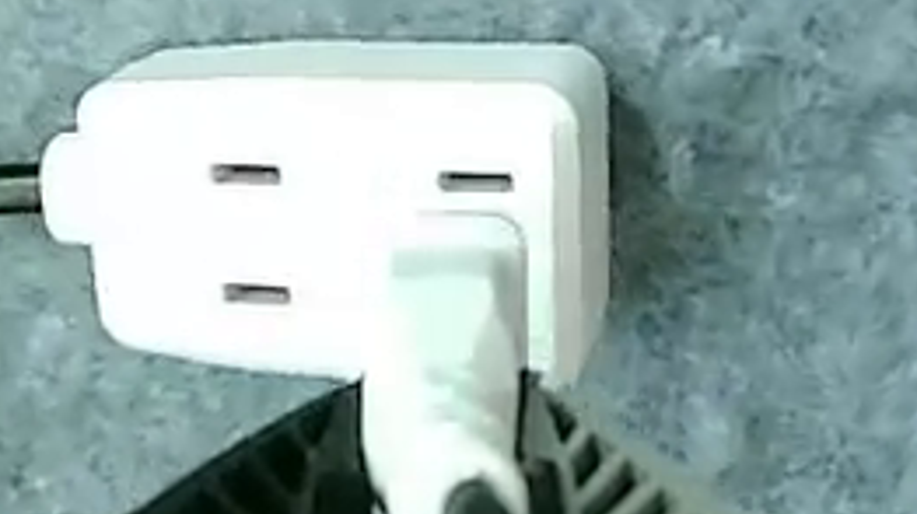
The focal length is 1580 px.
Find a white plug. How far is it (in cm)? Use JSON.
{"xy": [453, 340], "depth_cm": 12.8}
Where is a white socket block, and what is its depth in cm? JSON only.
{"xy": [299, 194], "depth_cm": 14.8}
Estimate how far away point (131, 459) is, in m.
0.181
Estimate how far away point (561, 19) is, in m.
0.155
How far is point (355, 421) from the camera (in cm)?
12.8
